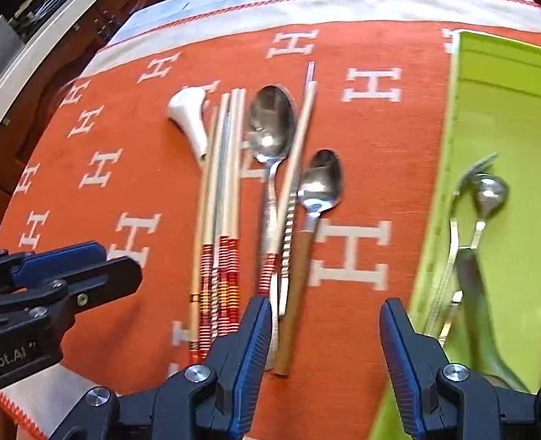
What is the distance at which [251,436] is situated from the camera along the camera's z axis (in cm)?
17.2

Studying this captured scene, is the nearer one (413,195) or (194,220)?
(413,195)

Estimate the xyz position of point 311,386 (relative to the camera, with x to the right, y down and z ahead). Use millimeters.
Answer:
(21, 94, 176)

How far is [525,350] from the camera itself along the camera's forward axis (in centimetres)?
14.1

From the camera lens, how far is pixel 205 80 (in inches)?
13.20

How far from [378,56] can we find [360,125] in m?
0.090

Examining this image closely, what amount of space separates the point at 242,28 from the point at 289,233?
0.286 metres

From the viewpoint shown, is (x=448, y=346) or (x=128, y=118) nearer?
(x=448, y=346)

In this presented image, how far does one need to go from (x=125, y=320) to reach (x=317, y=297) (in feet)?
0.481

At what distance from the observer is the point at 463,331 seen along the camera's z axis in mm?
161

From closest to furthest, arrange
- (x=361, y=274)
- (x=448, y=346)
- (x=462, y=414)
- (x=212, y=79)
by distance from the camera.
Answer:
(x=462, y=414) < (x=448, y=346) < (x=361, y=274) < (x=212, y=79)

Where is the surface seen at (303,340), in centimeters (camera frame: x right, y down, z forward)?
(1.8, 7.0, 19.0)

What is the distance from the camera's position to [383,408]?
12.0cm

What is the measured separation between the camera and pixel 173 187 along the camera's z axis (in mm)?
277

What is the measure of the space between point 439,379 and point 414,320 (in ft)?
0.213

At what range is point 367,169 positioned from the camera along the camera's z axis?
8.96 inches

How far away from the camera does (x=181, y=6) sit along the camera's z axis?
484 millimetres

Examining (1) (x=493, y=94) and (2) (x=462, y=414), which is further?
(1) (x=493, y=94)

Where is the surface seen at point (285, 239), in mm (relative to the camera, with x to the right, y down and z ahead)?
(9, 12, 217)

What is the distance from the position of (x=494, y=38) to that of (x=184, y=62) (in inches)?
12.87

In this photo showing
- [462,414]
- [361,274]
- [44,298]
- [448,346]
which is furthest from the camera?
[361,274]

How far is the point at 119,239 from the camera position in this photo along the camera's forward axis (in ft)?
0.895

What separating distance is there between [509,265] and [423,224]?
61 mm
